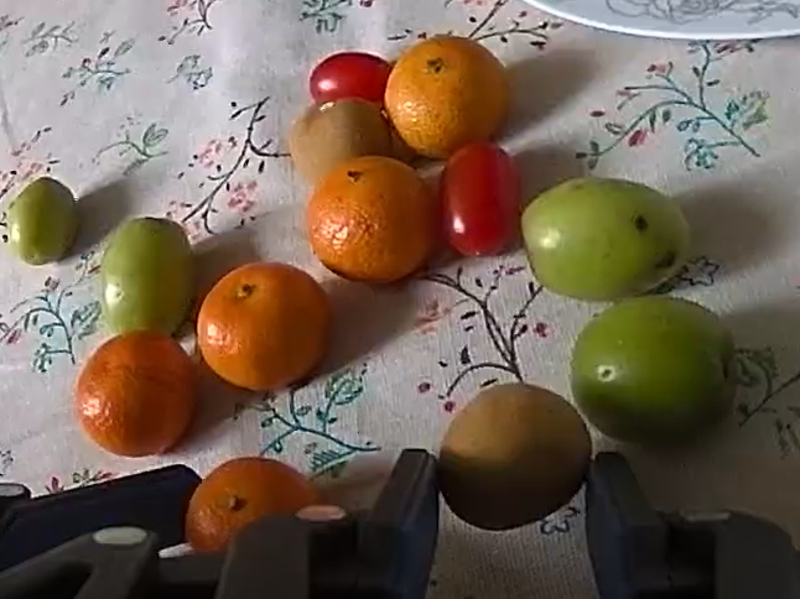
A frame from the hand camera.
Input: Estimate the camera's range to the kiwi near (515, 454). Report lengths in centimetres.
Output: The kiwi near (515, 454) sits 13.8 cm from the camera.
Input: Ignore everything else; how wide is the kiwi near (515, 454) in centimetres?
Output: The width across the kiwi near (515, 454) works out to 2.4 cm.
